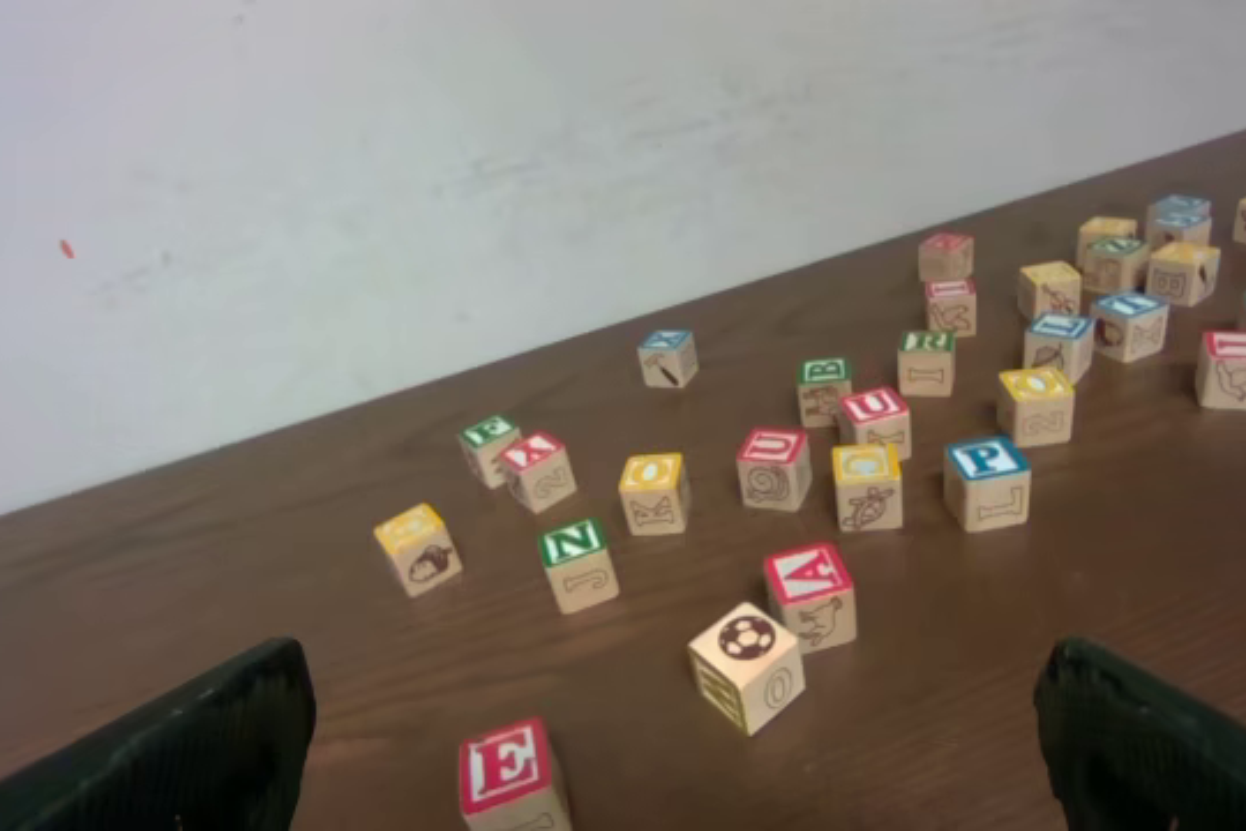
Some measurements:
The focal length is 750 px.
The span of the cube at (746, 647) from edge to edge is 0.039 m.
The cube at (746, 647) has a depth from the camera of 0.277 m.
